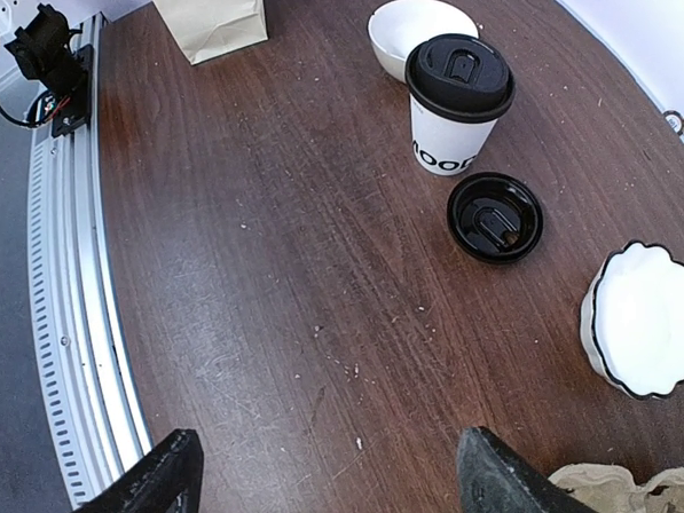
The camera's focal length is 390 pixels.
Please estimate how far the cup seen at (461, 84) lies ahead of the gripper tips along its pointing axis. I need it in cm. About 20.7 centimeters.
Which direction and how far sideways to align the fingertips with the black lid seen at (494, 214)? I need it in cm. Roughly 15.5 centimeters to the right for the black lid seen at (494, 214).
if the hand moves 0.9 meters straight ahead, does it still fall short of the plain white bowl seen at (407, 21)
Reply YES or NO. NO.
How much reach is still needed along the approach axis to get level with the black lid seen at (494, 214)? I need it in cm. The black lid seen at (494, 214): 25.6 centimeters.
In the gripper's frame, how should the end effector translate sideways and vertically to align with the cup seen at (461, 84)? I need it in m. To line the gripper up with the cup seen at (461, 84) in its own frame, it should move 0.094 meters to the right and 0.093 meters up.
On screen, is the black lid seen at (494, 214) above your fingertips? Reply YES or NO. YES.
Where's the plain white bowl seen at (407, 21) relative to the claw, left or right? Confirmed: right.
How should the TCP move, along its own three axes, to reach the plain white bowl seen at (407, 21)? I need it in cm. Using the gripper's own axes, the move from the fingertips to the plain white bowl seen at (407, 21) is 9.3 centimeters to the right, 16.9 centimeters up and 39.7 centimeters forward.
